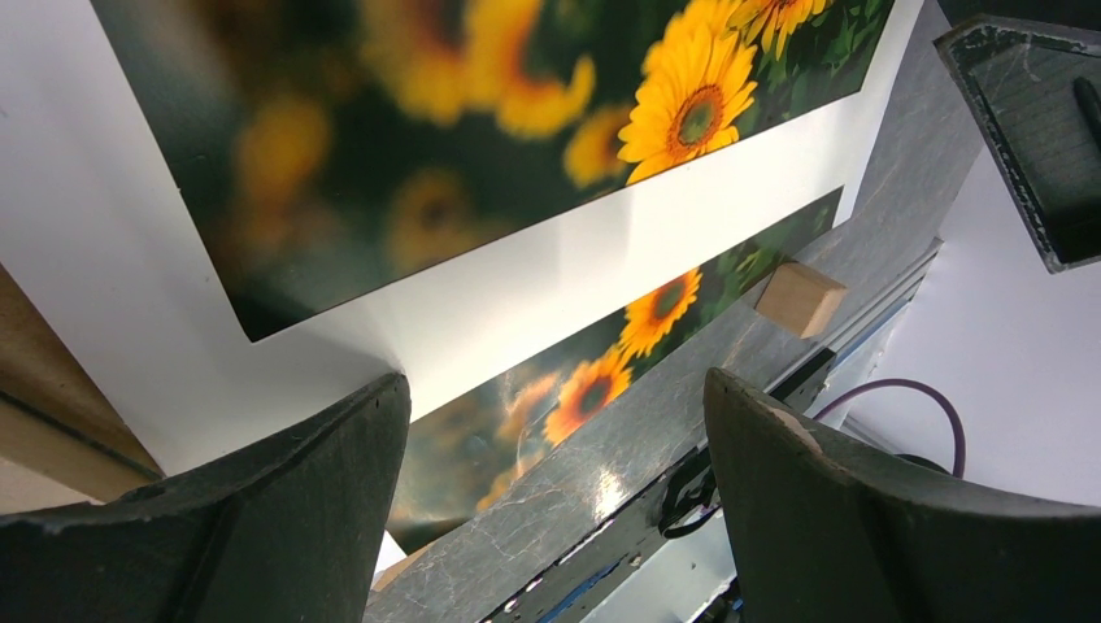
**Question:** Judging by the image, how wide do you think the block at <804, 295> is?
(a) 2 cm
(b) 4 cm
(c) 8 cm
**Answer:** b

